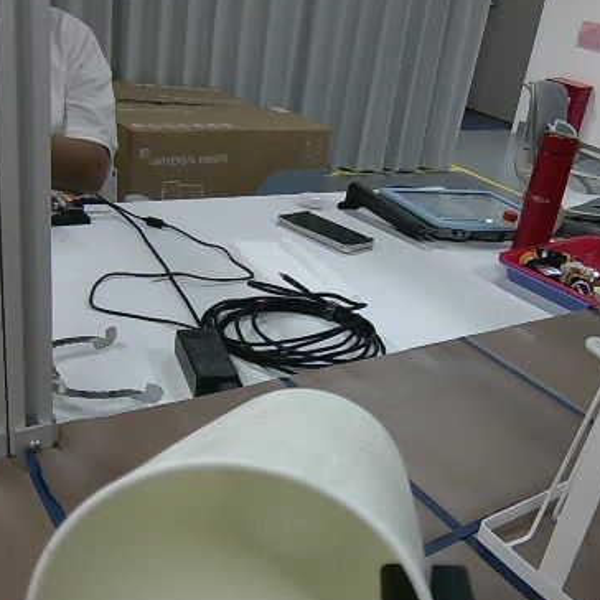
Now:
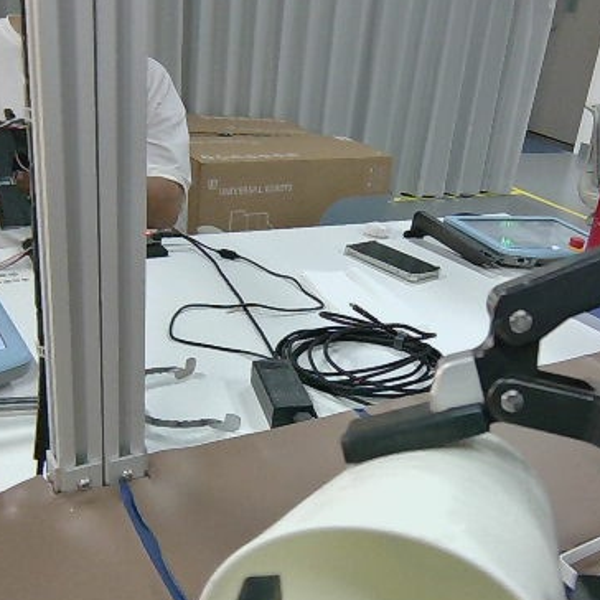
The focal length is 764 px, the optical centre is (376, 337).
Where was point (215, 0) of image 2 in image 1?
out of view
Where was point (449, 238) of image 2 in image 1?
[383, 210]
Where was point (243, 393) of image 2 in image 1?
[166, 363]
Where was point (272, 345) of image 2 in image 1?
[198, 315]
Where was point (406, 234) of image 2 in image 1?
[340, 206]
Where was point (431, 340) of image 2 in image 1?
[362, 310]
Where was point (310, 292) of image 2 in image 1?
[240, 262]
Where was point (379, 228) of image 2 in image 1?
[313, 198]
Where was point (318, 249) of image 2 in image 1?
[251, 219]
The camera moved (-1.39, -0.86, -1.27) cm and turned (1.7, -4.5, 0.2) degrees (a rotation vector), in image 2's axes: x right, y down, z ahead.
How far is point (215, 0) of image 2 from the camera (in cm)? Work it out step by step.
Same point in image 1: out of view, so can't triangulate
Depth by eye ≈ 343.1 cm
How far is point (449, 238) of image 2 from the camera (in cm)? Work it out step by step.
Same point in image 1: (383, 210)
Lens distortion: small
With the camera's turn undone = (383, 210) rotated by (-1.7, 4.5, -0.2) degrees = (443, 233)
Shift in x = 443 - 449 = -6 px, too small to triangulate
Depth by eye ≈ 143.5 cm
